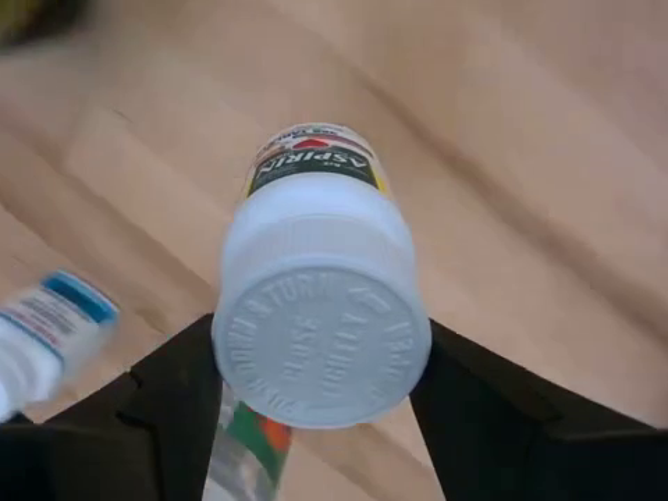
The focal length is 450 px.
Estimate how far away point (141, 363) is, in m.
0.08
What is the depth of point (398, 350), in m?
0.09
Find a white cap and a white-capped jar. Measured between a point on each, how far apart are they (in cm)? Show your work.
White cap: pixel (323, 324), depth ≈ 8.6 cm
White-capped jar: pixel (42, 333), depth ≈ 23.2 cm
Difference across the image ≈ 13.2 cm
Depth difference = 23.2 − 8.6 = 14.6 cm
Total distance = √(difference across the image² + depth difference²) = √(13.2² + 14.6²) = 19.7 cm
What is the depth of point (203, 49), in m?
0.21
